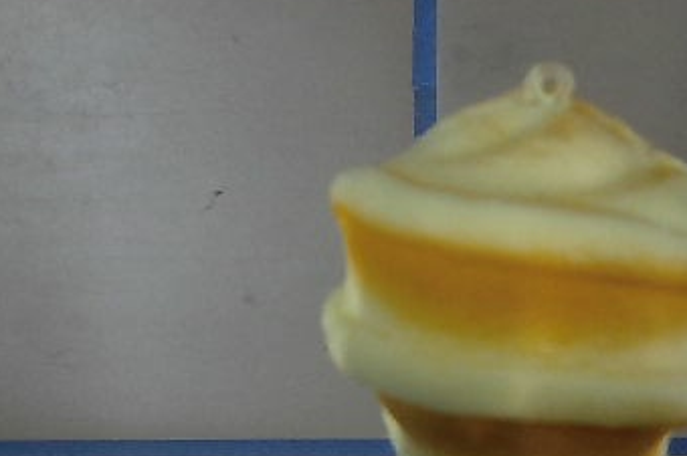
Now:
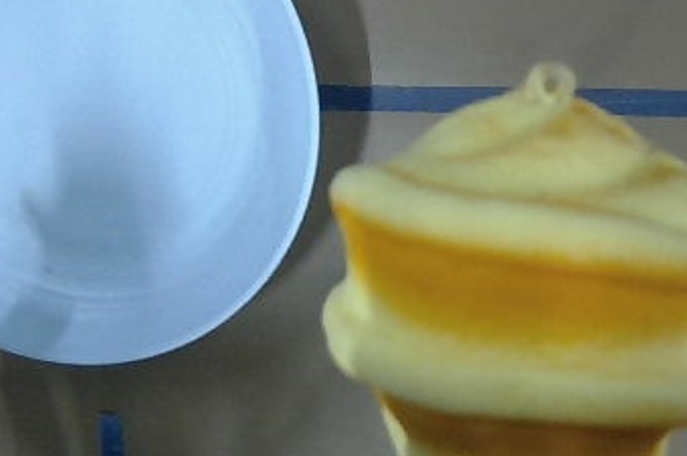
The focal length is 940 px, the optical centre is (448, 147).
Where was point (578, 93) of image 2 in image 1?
out of view
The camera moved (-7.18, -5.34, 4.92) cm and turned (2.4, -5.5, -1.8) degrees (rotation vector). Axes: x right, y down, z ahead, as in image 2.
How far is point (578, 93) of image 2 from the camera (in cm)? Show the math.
Match in image 1: out of view, so can't triangulate
Estimated depth ≈ 35.1 cm
